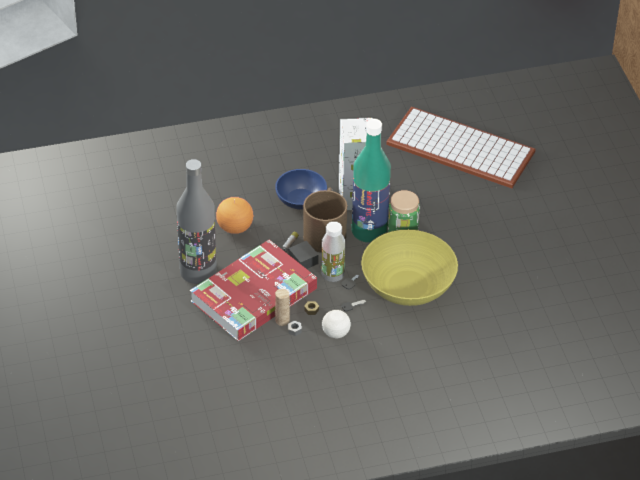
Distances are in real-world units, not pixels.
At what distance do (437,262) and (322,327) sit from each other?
0.300m

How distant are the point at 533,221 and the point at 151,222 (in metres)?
0.810

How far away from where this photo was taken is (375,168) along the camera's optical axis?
3998mm

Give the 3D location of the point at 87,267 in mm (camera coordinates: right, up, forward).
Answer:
(-481, -57, 4078)

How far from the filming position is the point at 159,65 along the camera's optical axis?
5.713 meters

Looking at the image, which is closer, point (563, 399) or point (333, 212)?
point (563, 399)

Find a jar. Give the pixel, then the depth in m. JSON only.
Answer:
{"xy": [403, 211], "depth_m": 4.067}

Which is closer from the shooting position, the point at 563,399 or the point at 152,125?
the point at 563,399

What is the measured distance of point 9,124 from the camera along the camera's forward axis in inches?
217.62

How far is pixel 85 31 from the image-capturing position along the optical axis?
19.085 feet

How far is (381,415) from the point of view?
3811mm

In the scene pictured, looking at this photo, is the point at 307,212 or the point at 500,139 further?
the point at 500,139

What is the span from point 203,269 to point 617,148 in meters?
0.989

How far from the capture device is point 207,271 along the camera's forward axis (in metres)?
4.032

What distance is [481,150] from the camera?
4322mm

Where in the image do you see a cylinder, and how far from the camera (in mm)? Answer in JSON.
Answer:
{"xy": [282, 307], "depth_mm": 3931}

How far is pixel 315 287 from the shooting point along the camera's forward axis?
4038mm

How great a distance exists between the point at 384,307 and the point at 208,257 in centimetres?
37.2

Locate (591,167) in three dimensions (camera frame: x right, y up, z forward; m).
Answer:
(0.593, 0.158, 4.309)
